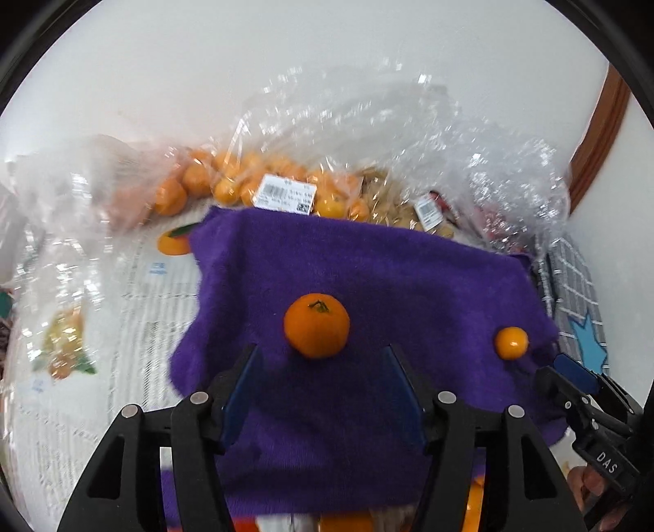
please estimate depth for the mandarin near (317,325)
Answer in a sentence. In this image, the depth of the mandarin near (317,325) is roughly 15.0 centimetres.
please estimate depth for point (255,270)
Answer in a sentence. In this image, the depth of point (255,270) is roughly 18.9 centimetres.
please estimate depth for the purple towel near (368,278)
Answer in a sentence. In this image, the depth of the purple towel near (368,278) is roughly 21.9 centimetres.
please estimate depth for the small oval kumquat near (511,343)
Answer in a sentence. In this image, the depth of the small oval kumquat near (511,343) is roughly 18.6 centimetres.
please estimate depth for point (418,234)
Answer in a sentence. In this image, the depth of point (418,234) is roughly 22.2 centimetres.
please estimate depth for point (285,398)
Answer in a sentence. In this image, the depth of point (285,398) is roughly 15.0 centimetres.
